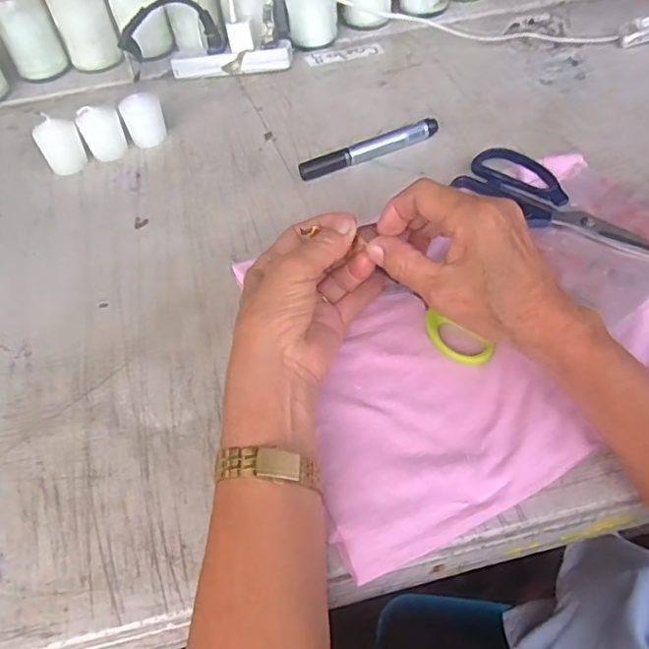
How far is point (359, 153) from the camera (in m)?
0.507
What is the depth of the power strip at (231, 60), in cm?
65.6
